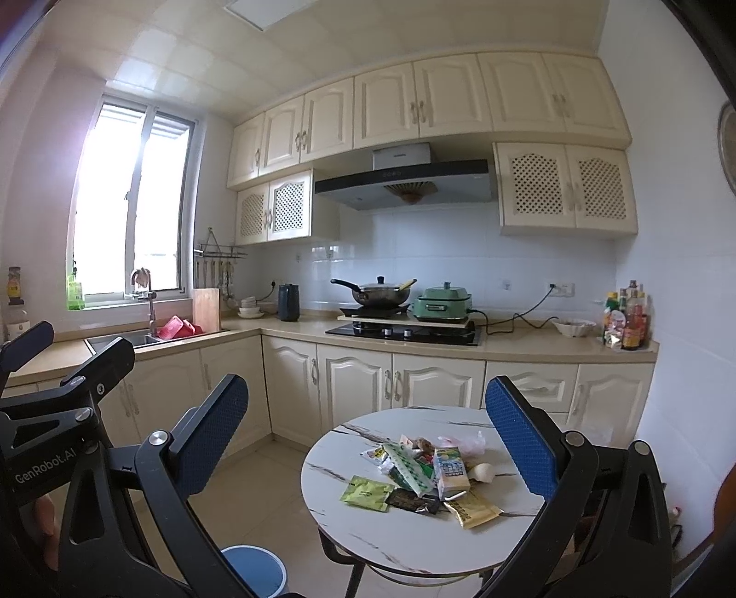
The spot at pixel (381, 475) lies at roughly 19.9 inches from the camera.
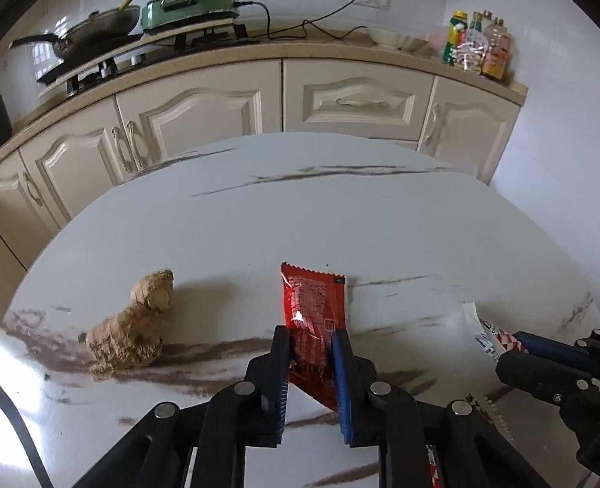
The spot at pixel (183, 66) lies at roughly 19.4 inches from the camera.
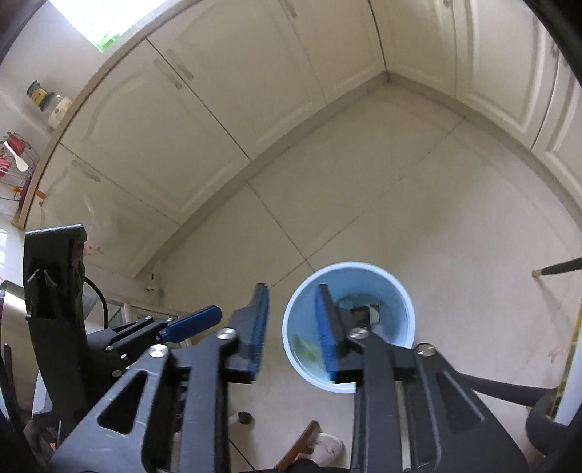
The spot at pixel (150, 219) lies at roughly 35.2 inches from the camera.
